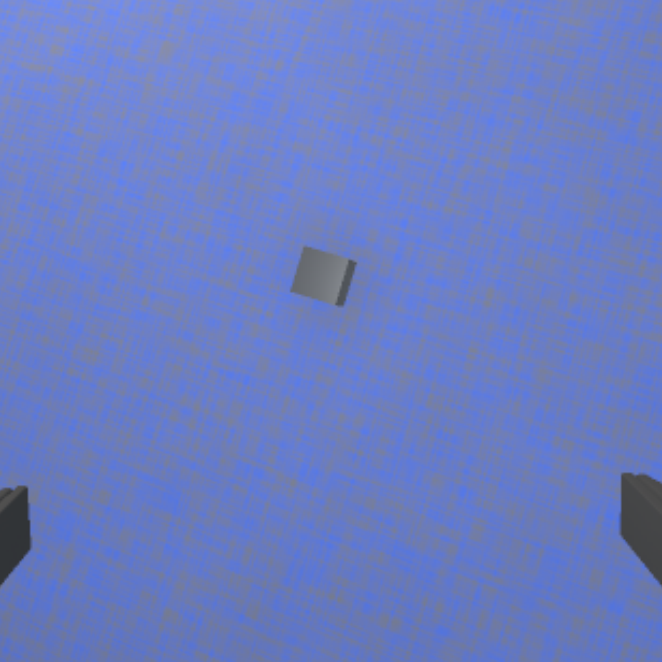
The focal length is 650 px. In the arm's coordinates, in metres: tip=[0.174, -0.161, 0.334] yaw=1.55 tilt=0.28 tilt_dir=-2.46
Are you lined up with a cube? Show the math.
Cube: at (323, 276)
Spot straight below the gripper: (419, 375)
Error right in the image: about -0.051 m
Error up in the image: about 0.058 m
Image right, in the arm's axes = (cos(yaw), sin(yaw)) = (cos(1.55), sin(1.55)) = (0.021, 1.000)
Image up, in the arm's axes = (-sin(yaw), cos(yaw)) = (-1.000, 0.021)
Move = error right * image right + error up * image up = -0.051 * (0.021, 1.000) + 0.058 * (-1.000, 0.021) = (-0.059, -0.050) m
Target = tip + move = (0.174, -0.161) + (-0.059, -0.050) = (0.115, -0.211) m
Distance to move = sqrt((-0.059)^2 + (-0.050)^2) = 0.077 m
Lined up (within 0.02 m)? 0.077 >= 0.02, so no
